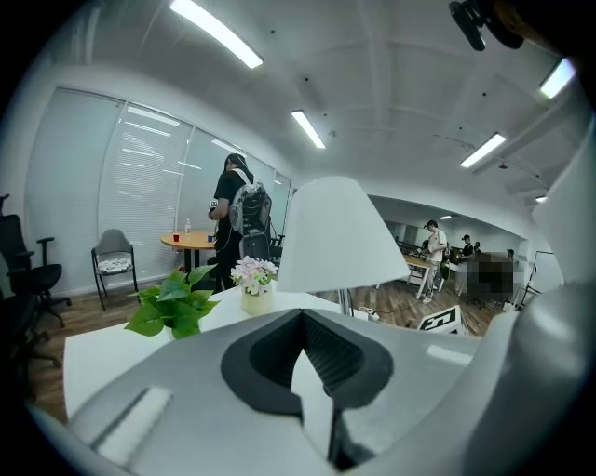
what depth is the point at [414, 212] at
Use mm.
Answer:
3679 mm
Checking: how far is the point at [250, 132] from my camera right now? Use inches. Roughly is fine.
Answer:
93 in
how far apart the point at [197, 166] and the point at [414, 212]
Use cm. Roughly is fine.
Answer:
558 cm
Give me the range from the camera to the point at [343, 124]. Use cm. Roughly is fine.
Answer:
256 cm
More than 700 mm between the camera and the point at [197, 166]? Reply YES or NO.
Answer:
YES
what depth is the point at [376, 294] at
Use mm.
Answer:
2297 mm
